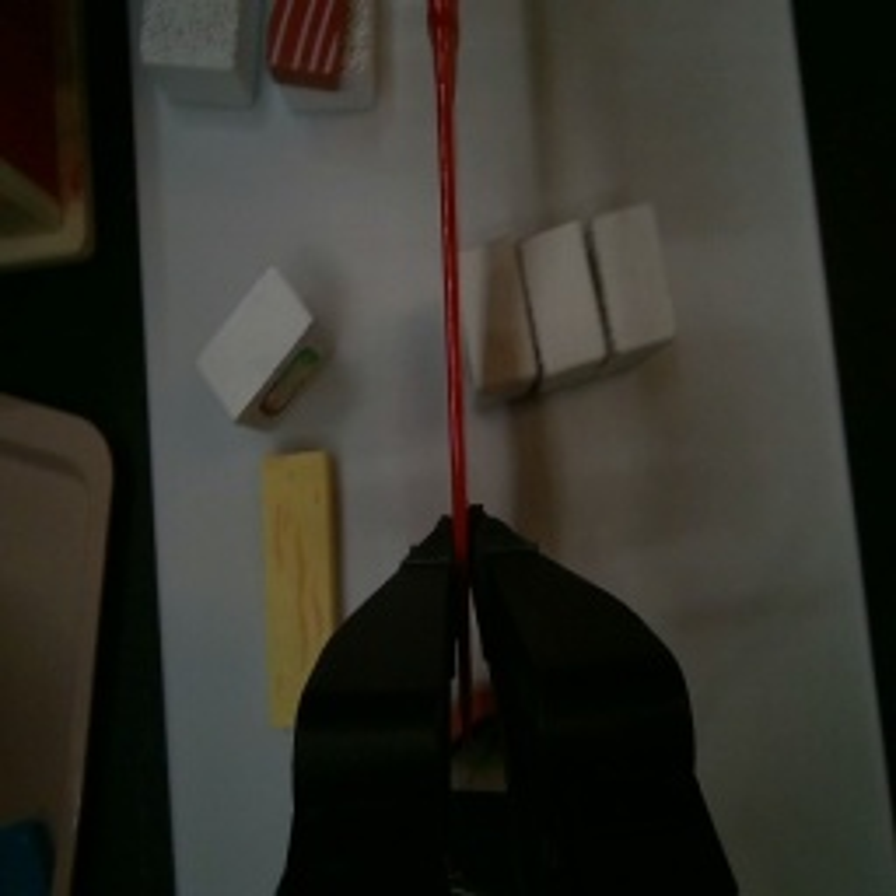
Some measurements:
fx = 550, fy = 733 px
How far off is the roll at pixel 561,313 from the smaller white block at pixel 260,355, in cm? about 10.3 centimeters
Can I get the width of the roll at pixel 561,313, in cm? about 2.2 centimeters
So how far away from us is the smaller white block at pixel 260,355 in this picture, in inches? about 7.4 inches
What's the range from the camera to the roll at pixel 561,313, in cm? about 18.2 centimeters
